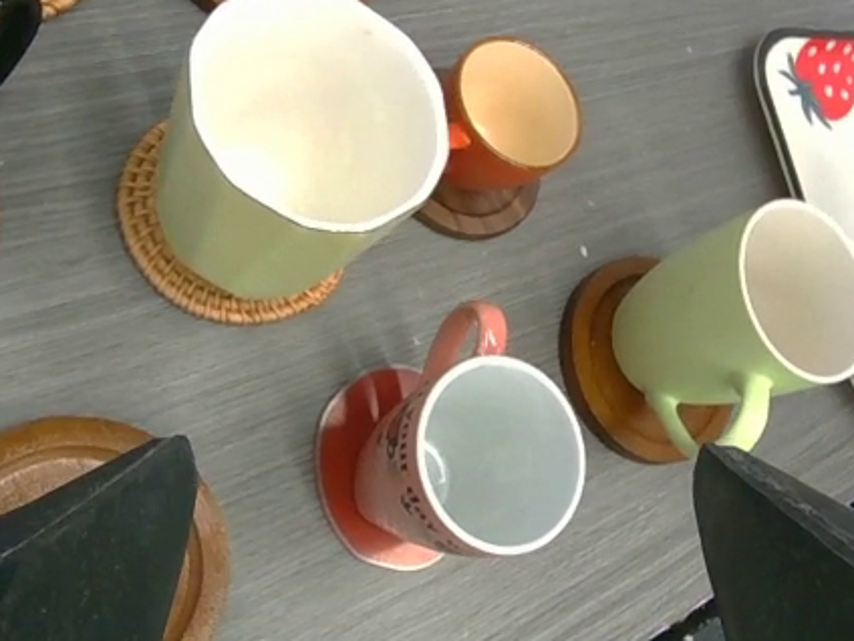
How wide is the pale green mug at (x=744, y=317) from the gripper's point of view?
1: 52 mm
2: 76 mm
-> 2
The pale green mug at (x=744, y=317) or the brown coaster at (x=39, y=454): which one is farther away from the camera?
1: the pale green mug
2: the brown coaster
-> 1
Need the pale green mug at (x=744, y=317)'s length.
1: 171 mm
2: 113 mm
3: 259 mm
4: 75 mm
-> 2
